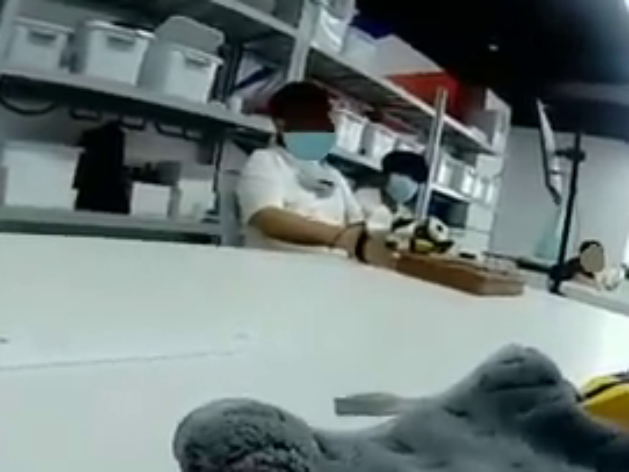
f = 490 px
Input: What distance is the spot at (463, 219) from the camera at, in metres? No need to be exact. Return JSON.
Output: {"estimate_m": 5.06}
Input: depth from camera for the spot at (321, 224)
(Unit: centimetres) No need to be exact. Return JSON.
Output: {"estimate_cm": 152}
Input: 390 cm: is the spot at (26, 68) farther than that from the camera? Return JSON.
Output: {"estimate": false}
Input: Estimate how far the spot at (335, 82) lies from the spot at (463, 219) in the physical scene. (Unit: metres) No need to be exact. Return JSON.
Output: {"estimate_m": 2.31}
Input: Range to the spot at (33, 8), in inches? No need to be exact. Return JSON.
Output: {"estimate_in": 81}
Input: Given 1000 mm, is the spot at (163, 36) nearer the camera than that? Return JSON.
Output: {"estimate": false}
